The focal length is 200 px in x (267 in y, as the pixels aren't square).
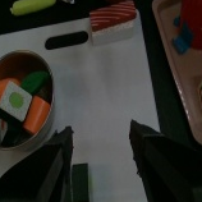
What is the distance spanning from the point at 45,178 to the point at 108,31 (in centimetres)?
29.9

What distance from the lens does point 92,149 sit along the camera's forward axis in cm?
30.5

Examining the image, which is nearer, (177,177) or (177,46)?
(177,177)

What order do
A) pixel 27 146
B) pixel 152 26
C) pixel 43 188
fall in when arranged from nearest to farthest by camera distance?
pixel 43 188, pixel 27 146, pixel 152 26

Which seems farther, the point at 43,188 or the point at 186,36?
the point at 186,36

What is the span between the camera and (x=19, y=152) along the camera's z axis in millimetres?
312

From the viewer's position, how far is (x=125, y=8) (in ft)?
1.12

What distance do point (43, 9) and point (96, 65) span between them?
15.9 cm

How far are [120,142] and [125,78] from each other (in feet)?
0.28

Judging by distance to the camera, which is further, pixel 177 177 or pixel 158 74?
pixel 158 74

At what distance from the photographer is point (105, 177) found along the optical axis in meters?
0.29

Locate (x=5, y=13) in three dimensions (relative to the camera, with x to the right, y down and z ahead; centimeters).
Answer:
(-20.6, -14.2, 42.6)

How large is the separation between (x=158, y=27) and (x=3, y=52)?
29.7 centimetres

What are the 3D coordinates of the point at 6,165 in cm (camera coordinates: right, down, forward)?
(-14.8, 7.6, 30.6)

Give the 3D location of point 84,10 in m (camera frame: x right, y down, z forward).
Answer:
(-0.032, -0.135, 0.406)

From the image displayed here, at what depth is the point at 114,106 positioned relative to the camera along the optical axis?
327 mm

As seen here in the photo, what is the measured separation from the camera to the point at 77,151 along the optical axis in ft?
1.00

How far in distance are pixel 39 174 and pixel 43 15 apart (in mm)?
374

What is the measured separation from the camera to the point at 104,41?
0.37 metres

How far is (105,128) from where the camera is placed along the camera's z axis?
1.034 ft

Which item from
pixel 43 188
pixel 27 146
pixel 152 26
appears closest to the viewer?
pixel 43 188

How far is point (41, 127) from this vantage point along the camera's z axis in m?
0.27

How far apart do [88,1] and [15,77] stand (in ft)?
0.62
